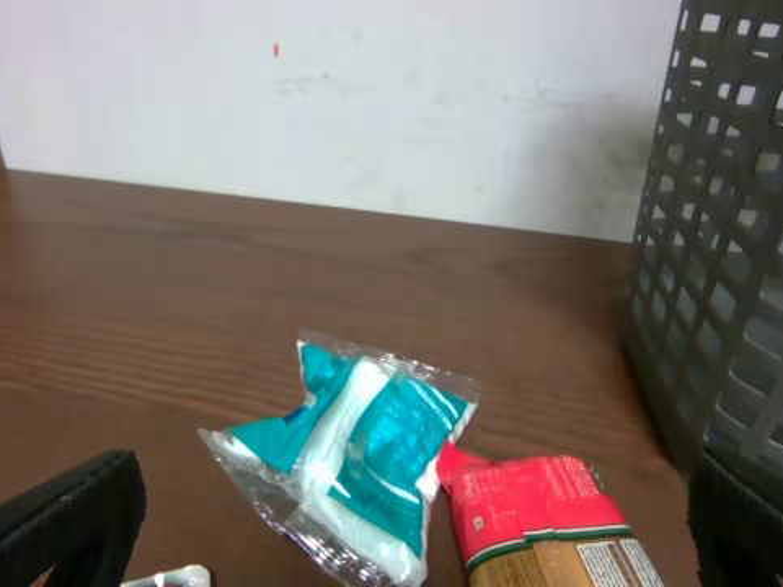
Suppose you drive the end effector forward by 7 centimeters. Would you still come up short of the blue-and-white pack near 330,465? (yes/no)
Yes.

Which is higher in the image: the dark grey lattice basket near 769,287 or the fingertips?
The dark grey lattice basket near 769,287.

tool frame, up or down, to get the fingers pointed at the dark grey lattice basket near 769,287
Down.

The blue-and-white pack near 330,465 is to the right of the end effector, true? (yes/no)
No.

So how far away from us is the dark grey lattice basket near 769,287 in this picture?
Around 23.5 centimeters.

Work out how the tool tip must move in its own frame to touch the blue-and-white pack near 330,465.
Left by 2.7 centimeters / down by 9.5 centimeters / forward by 10.2 centimeters.

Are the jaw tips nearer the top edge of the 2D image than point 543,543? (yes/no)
Yes.

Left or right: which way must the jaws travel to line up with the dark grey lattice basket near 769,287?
Right.

